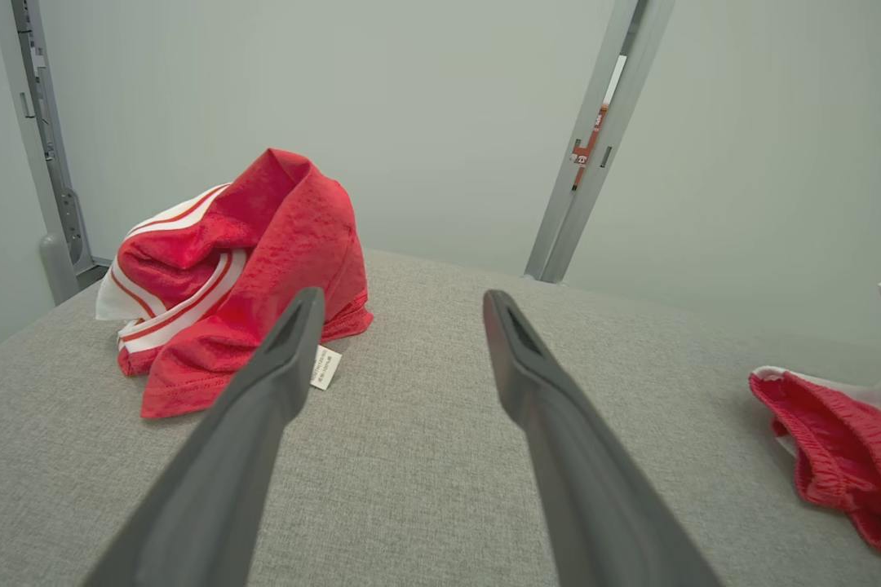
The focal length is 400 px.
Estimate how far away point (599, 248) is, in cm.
73.8
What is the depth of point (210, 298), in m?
0.266
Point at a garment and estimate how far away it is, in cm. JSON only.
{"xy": [214, 266], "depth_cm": 26.8}
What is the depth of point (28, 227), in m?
0.596
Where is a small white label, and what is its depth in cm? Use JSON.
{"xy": [334, 355], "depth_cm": 26.9}
